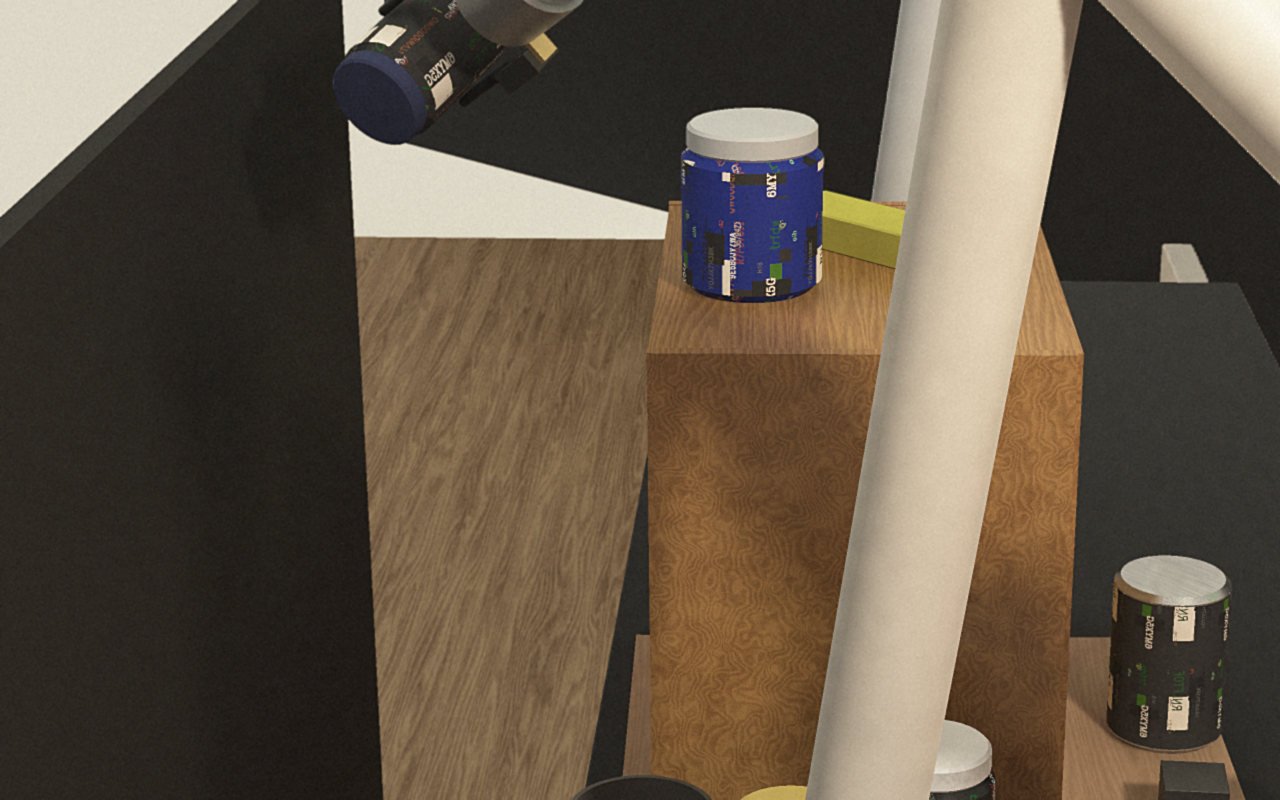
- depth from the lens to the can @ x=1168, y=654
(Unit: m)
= 1.63
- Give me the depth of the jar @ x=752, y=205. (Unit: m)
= 1.50
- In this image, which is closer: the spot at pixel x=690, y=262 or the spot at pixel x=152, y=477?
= spot at pixel x=690, y=262
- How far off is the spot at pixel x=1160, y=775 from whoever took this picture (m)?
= 1.57
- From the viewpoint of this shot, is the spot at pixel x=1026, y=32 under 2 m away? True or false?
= True
